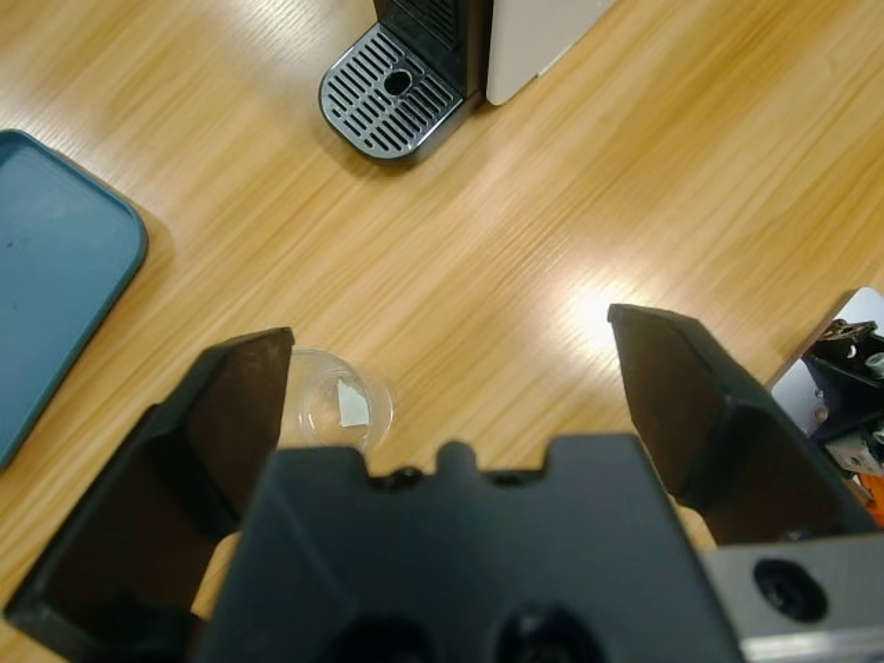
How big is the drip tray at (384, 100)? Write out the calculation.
Real size ≈ 8.3 cm
Opposite edges: (341, 60), (428, 140)
Size in pixels = √((428 - 341)² + (140 - 60)²) = 118 px
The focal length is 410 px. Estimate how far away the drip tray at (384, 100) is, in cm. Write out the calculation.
Depth = focal length · real size / size in pixels = 410 · 8.3 / 118 = 28.8 cm
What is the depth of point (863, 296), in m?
0.28
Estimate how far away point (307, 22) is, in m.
0.31
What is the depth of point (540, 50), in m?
0.27
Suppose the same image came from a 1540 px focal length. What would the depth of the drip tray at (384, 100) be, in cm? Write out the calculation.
Depth = focal length · real size / size in pixels = 1540 · 8.3 / 118 = 108.3 cm
